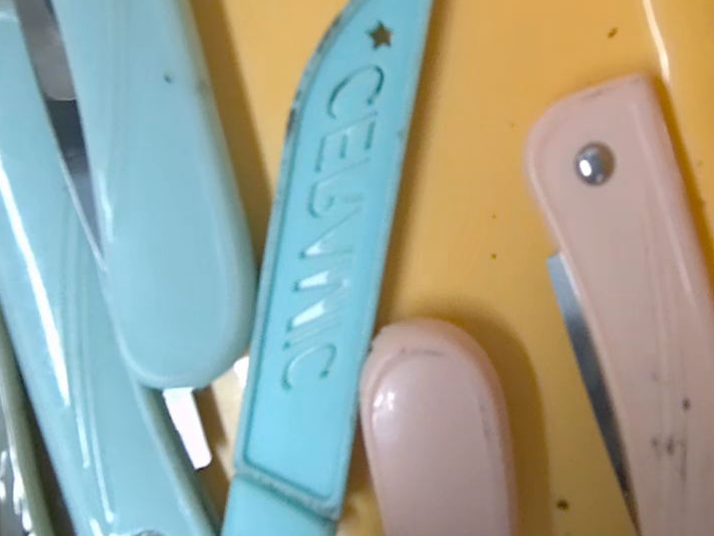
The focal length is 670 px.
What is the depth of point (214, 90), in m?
0.112
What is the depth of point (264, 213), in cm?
11.2
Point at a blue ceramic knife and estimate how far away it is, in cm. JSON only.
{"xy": [353, 107], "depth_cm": 10.6}
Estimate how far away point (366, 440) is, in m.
0.106
